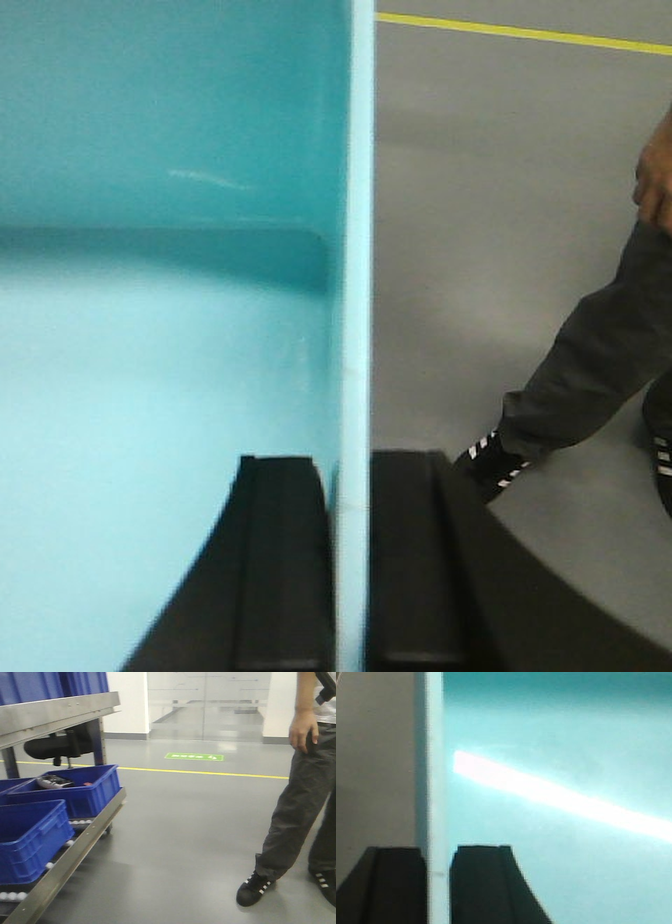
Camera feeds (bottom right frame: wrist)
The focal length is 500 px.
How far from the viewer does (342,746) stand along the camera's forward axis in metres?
1.341

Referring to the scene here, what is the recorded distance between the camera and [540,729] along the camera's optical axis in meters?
0.239

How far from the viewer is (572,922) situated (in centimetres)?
22.9

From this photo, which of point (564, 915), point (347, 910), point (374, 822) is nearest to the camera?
point (347, 910)

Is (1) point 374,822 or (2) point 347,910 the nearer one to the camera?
(2) point 347,910

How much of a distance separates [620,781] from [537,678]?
6.3 cm

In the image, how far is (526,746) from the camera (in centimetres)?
23.7

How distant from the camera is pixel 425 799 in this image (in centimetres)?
12.6

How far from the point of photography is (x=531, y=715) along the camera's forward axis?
9.47 inches

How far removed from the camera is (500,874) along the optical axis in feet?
0.344

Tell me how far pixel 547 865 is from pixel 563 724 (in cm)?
6.5

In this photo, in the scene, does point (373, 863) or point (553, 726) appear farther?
point (553, 726)

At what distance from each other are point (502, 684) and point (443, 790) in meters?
0.139

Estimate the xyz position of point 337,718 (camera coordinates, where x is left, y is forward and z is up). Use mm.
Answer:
(481, 1402, 228)

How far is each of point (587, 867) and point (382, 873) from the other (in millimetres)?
148

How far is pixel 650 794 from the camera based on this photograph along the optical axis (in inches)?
9.50

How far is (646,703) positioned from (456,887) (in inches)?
7.36

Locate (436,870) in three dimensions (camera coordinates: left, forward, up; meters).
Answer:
(0.013, 0.099, -0.014)

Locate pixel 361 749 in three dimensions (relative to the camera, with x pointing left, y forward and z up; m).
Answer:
(0.387, 1.342, 0.128)

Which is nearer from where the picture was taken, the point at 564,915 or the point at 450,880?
the point at 450,880

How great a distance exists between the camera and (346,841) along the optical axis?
120.0cm

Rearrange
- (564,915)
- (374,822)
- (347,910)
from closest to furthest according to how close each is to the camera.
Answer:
(347,910) → (564,915) → (374,822)

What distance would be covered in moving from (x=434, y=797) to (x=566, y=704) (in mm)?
146
